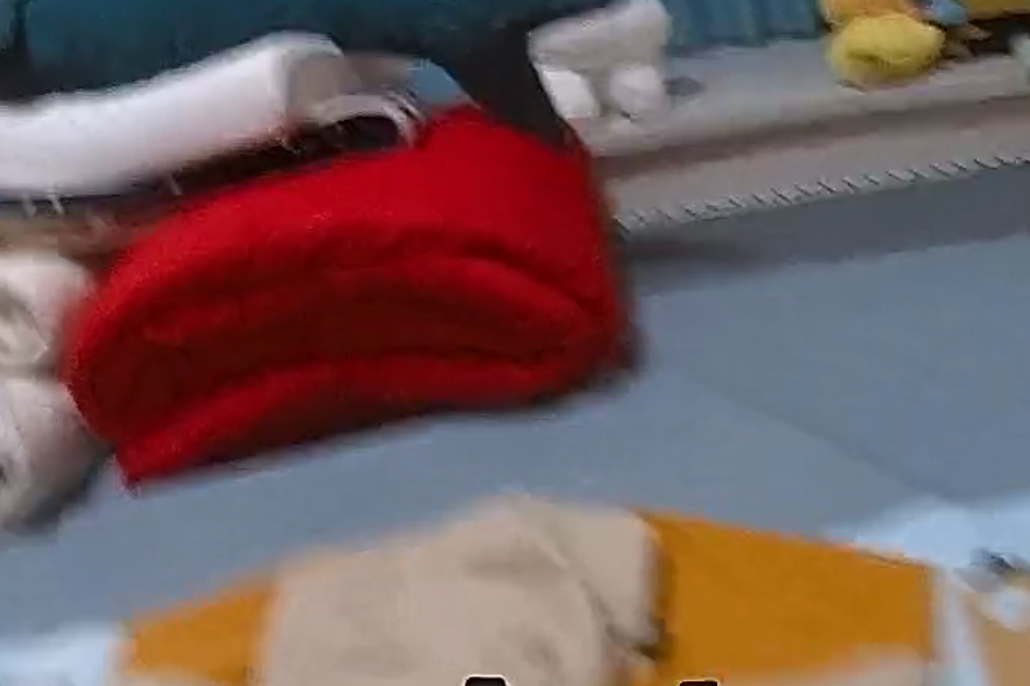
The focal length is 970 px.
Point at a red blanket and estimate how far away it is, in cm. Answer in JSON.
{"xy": [445, 271], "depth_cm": 86.1}
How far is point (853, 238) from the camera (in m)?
1.15
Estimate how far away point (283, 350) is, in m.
0.92
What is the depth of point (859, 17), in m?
1.28
